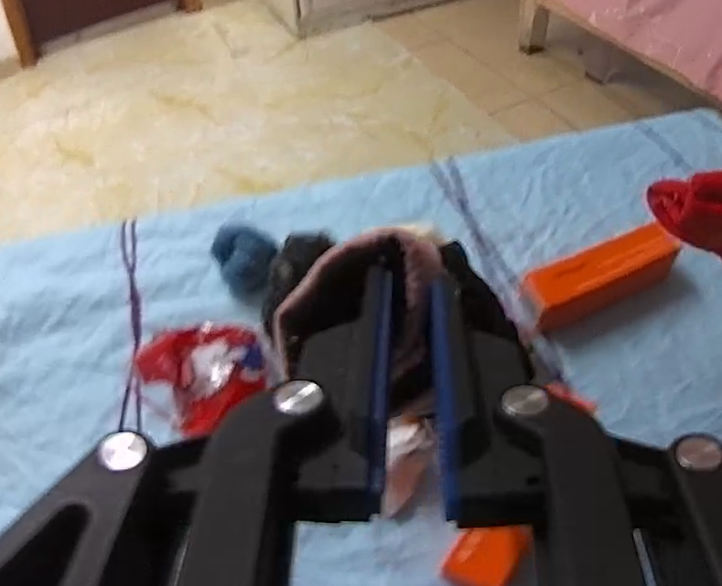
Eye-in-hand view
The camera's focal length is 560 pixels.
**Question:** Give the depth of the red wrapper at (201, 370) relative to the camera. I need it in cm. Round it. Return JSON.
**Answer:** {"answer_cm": 24}

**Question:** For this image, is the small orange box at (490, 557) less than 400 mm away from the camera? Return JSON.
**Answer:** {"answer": true}

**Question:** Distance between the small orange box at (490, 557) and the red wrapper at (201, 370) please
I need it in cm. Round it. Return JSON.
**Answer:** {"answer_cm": 14}

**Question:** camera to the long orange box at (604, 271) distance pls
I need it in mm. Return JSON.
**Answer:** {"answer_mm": 267}

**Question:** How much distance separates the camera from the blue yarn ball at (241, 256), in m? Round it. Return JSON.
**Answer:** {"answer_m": 0.29}

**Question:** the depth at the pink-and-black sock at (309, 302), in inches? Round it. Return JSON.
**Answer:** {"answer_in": 5}

